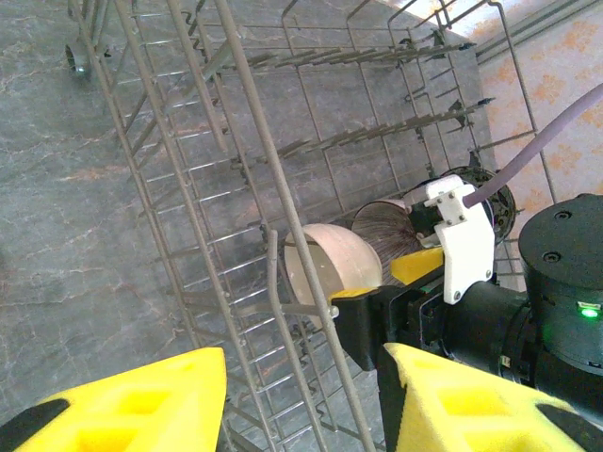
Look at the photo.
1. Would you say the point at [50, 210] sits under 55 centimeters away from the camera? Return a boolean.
True
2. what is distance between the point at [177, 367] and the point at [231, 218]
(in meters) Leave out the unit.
0.324
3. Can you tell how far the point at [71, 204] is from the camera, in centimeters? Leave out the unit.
31.5
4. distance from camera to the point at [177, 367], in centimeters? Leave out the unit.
7.9
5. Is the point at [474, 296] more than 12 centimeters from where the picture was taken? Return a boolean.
True
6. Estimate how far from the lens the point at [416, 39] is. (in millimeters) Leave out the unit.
649
